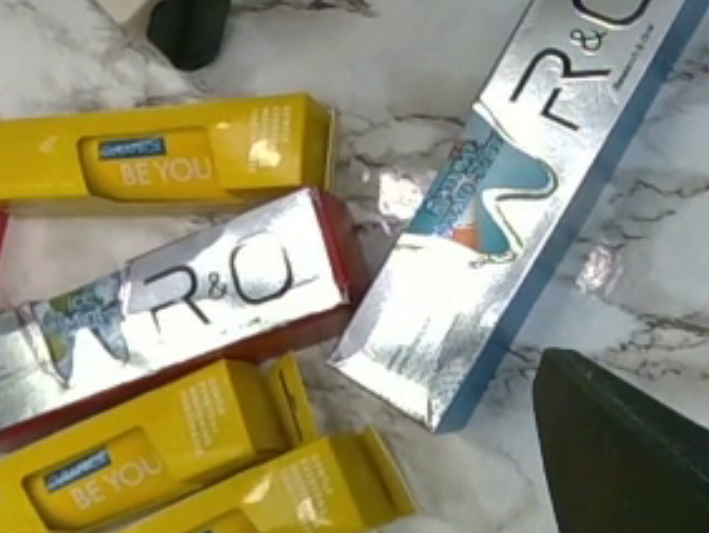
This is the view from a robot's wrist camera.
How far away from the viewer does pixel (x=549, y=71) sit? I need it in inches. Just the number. 13.2
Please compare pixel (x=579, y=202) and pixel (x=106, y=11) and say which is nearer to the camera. pixel (x=579, y=202)
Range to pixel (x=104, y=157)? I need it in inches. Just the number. 16.0
